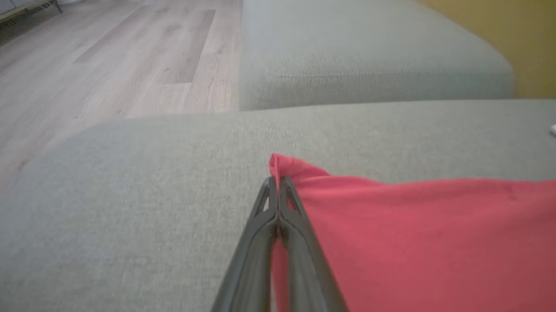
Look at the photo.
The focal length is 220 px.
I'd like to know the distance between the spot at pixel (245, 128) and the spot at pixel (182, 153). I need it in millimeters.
around 64 millimeters
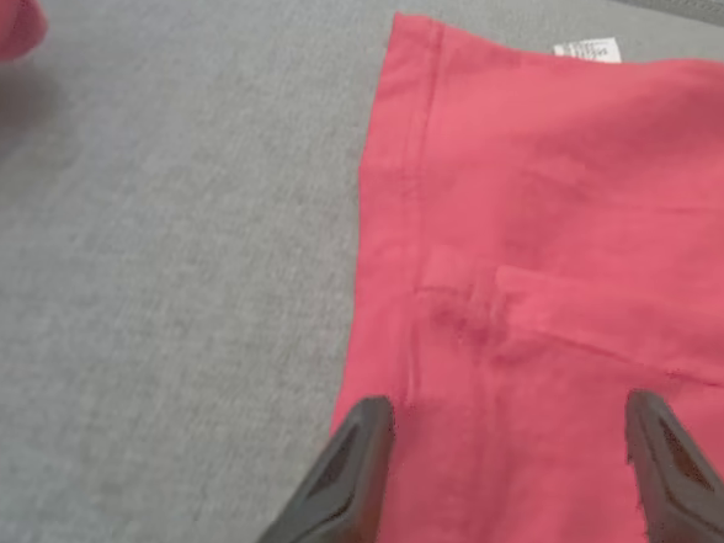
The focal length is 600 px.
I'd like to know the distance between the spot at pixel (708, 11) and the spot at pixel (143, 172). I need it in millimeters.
around 472 millimeters
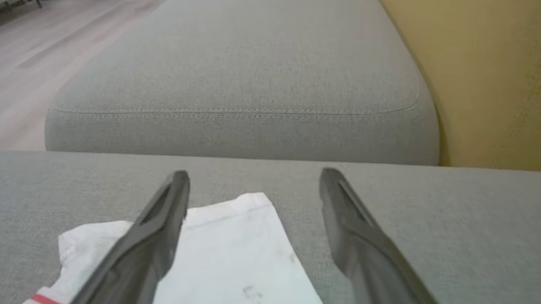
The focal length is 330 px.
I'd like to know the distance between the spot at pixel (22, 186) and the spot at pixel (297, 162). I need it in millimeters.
around 224 millimeters
